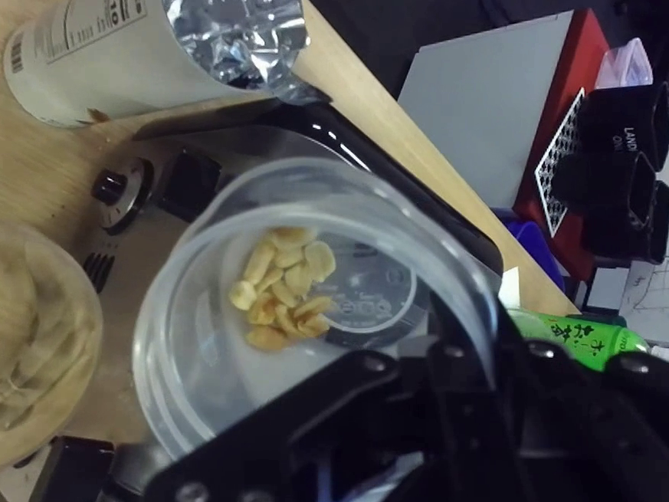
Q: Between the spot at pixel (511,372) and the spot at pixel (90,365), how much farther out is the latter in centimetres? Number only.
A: 7.3
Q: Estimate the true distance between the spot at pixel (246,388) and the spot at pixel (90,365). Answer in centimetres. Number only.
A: 6.3
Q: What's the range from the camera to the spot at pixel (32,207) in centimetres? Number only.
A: 36.6
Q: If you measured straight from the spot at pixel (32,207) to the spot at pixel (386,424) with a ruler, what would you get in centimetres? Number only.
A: 32.4
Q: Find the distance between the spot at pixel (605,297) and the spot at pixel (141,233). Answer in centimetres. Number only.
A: 149.7
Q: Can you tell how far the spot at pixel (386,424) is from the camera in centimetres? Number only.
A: 12.0
